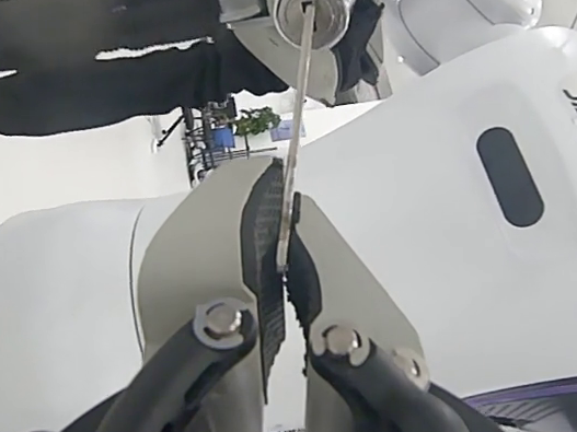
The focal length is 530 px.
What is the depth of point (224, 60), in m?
0.220
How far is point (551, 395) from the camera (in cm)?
31.9
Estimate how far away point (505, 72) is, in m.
0.347
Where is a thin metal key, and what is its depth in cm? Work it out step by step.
Location: (306, 39)
Opposite edges: (279, 271), (309, 5)
Span in pixels = sqrt((309 - 279)**2 + (271 - 5)**2) = 268 px
Physical span ~ 6.5 cm
Distance from the camera = focal length * physical span / span in pixels = 530 * 6.5 / 268 = 12.9 cm
